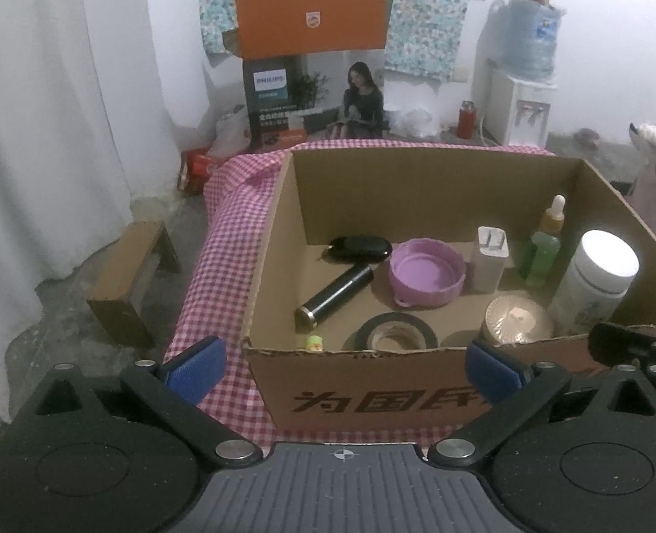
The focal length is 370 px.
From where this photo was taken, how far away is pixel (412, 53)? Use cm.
About 153.7 cm.
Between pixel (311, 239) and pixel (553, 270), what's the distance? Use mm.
About 261 mm.
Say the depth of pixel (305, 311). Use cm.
About 30.3 cm.
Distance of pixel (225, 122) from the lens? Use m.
About 1.603 m.
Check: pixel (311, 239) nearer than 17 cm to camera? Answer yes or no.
No.
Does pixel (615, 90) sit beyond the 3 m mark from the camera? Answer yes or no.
No.
